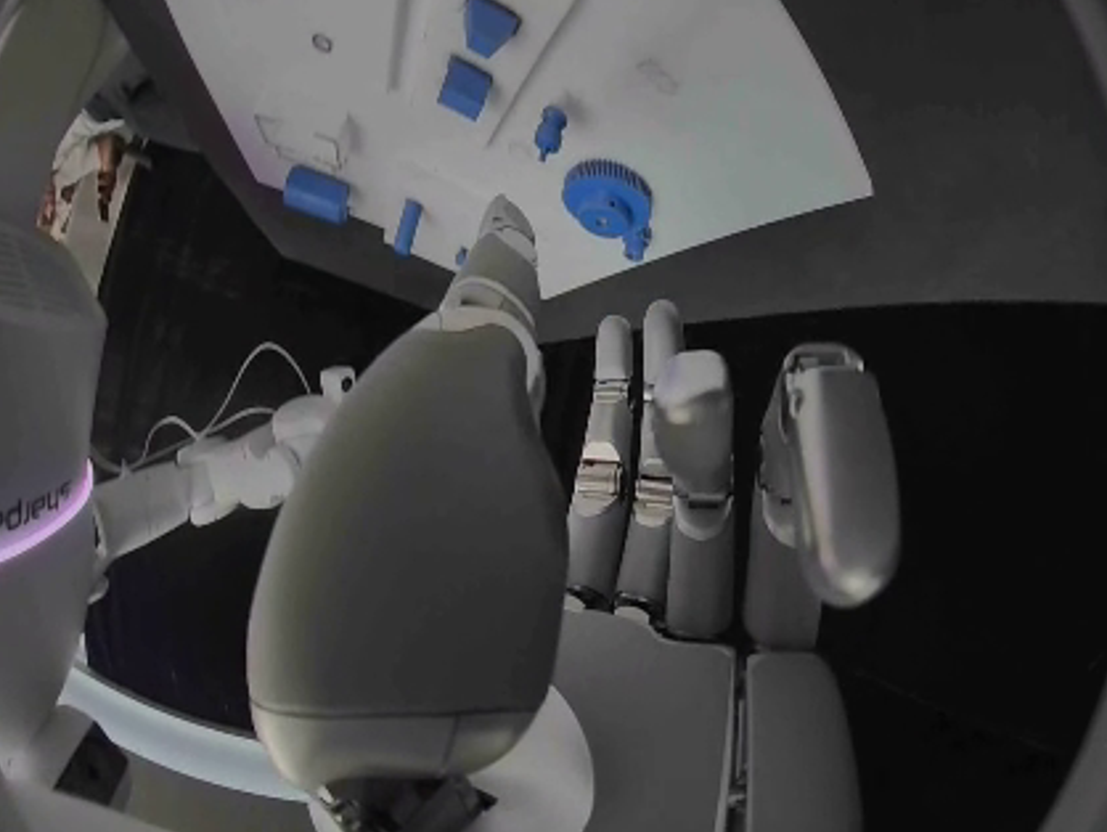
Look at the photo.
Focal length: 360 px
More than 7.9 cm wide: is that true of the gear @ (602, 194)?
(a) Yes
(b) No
b

